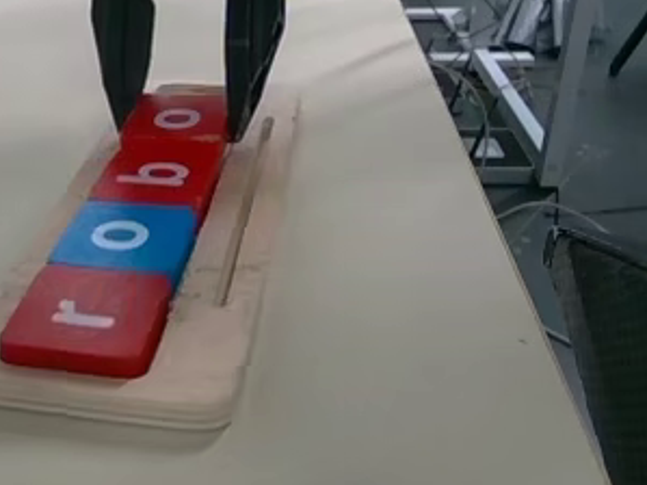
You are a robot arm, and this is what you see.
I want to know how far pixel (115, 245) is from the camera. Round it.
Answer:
21 cm
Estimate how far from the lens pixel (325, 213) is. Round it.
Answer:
26 cm
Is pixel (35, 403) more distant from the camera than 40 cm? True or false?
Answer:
False
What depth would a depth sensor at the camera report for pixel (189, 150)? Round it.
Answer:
25 cm
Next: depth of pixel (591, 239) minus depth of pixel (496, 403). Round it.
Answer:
-10 cm
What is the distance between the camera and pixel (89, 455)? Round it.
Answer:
17 cm
